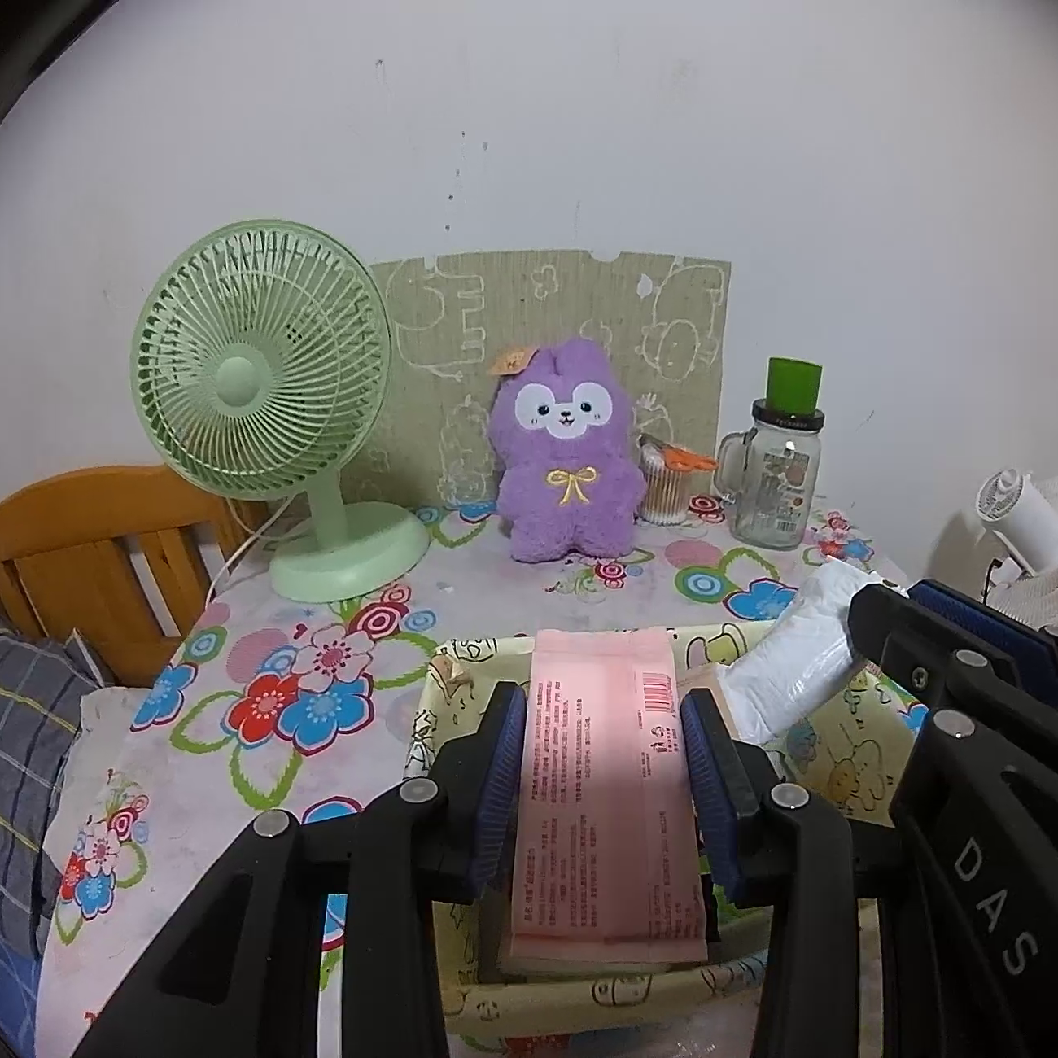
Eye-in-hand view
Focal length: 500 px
If the camera's near clipping plane were pushed steadily outward, which of the pink tissue pack or the purple plush bunny would get clipped first?
=> the pink tissue pack
Which way should the green desk fan slide to reach the farther side edge of the photo, left or right?
=> right
To list the pink tissue pack after the green desk fan when naming things across the image from one edge to the other, which edge, right or left, do you begin at?
=> left
If you rotated this photo by 180 degrees, would the pink tissue pack be the lower of the two, compared with the purple plush bunny?
=> no
Trimming the picture strip by strip from its bottom, does the purple plush bunny survive longer than the pink tissue pack?
=> yes
